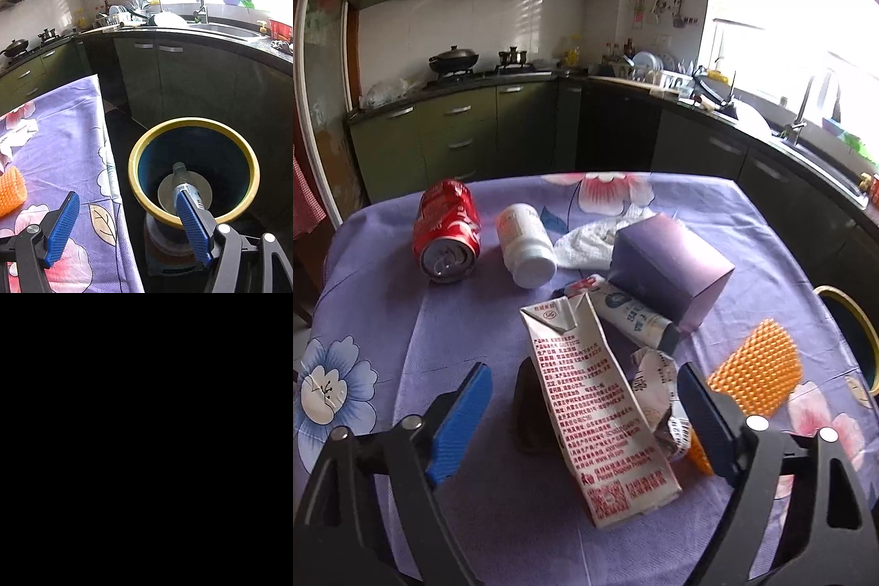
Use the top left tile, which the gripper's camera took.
1. Which of these is closer to the viewer: the yellow-rimmed bin @ <194, 124> or the purple flowered cloth @ <71, 141>?
A. the purple flowered cloth
B. the yellow-rimmed bin
A
2. Please compute the straight-line distance between the purple flowered cloth @ <71, 141> and the yellow-rimmed bin @ <194, 124>.
A. 13.5 cm
B. 25.0 cm
B
3. Does the spot at pixel <31, 237> or the spot at pixel <237, 77> sit farther from the camera?
A. the spot at pixel <237, 77>
B. the spot at pixel <31, 237>
A
4. What is the distance between the camera and the spot at pixel <214, 179>?
A. 39.3 cm
B. 26.7 cm
C. 57.7 cm
D. 18.2 cm
A
5. Checking: how far is the spot at pixel <181, 179> from my camera right now?
A. 18.5 cm
B. 39.6 cm
C. 8.6 cm
B
6. From this vantage point, how far off is the spot at pixel <2, 125>?
A. 37.7 cm
B. 70.4 cm
C. 20.2 cm
D. 10.8 cm
A
7. For this image, determine the depth of the spot at pixel <232, 138>.
A. 68.1 cm
B. 145.2 cm
C. 32.0 cm
C
